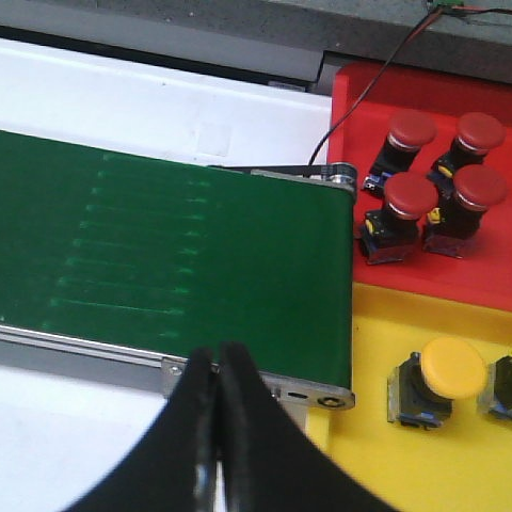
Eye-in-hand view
From the gripper's perspective, how far above or below its aim is the yellow tray at 480,463? Give it in meters. Answer in JSON. Use signs: + is up. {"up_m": -0.185}
To reach the red button at 480,130, how far do I go left or right, up or down, forward or back? Give it in meters. Answer in JSON. Positive means right and up and forward. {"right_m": 0.203, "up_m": 0.009, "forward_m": 0.321}
how far in front of the tool tip is the yellow tray at 480,463, along the approach
Give it in meters. Answer in JSON. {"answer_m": 0.177}
Is the TCP nearer the green conveyor belt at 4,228 or the red tray at 509,272? Answer in JSON. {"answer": "green conveyor belt"}
Lateral offset direction of the yellow tray at 480,463 relative to the TCP: left or right? Answer in JSON. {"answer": "right"}
